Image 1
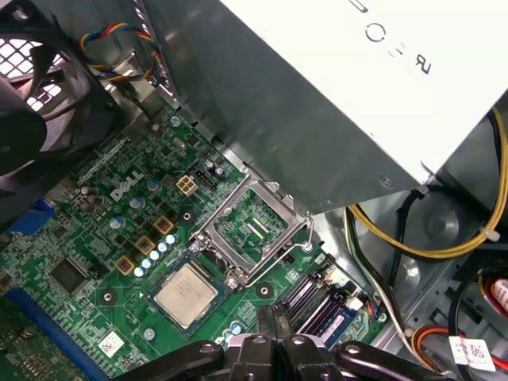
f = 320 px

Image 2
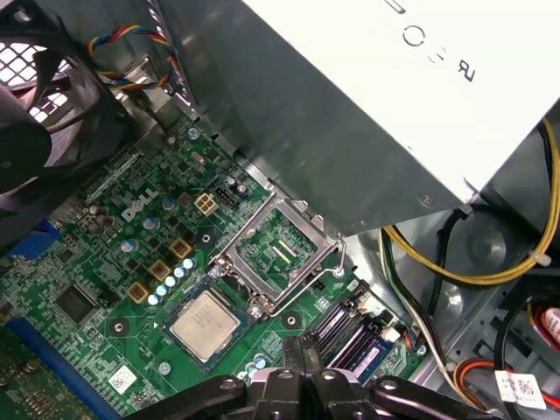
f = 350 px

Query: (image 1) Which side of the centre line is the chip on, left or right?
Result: Left
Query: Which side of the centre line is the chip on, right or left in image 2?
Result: Left
